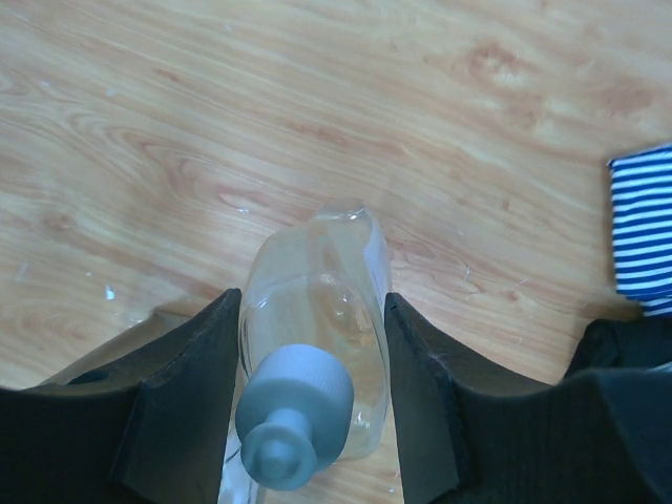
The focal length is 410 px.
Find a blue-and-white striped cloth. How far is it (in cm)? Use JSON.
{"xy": [643, 173], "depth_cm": 33.1}
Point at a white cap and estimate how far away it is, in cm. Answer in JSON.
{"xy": [295, 406], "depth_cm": 10.0}
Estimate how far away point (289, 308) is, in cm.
13.3
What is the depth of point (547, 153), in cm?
35.3
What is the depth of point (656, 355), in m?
0.320
